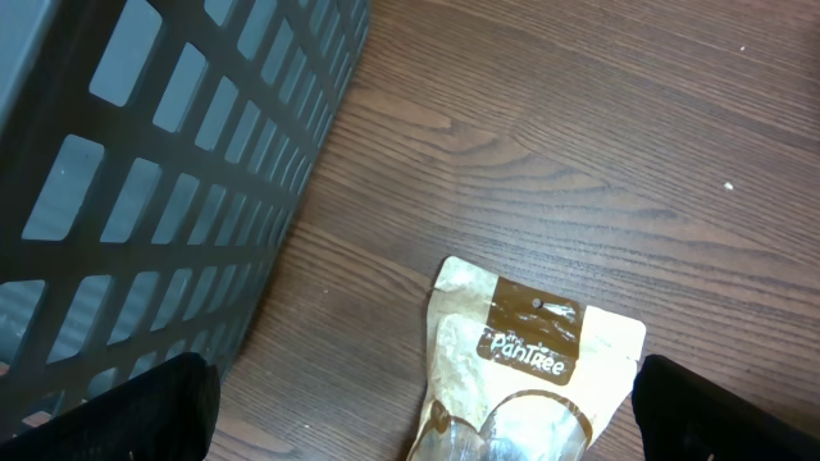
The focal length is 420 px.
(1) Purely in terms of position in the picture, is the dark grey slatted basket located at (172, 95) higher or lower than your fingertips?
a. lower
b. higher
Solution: b
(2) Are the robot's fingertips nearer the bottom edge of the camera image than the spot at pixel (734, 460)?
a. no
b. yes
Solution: a
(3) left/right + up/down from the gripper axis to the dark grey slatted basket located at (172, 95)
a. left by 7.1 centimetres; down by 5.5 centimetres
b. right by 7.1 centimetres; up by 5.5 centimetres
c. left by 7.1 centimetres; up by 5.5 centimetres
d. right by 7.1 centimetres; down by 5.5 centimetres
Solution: c
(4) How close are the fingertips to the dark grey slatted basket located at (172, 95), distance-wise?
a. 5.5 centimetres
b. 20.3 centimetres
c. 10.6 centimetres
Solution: c
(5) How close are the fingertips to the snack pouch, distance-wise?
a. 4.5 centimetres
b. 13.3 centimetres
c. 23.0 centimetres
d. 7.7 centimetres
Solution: c
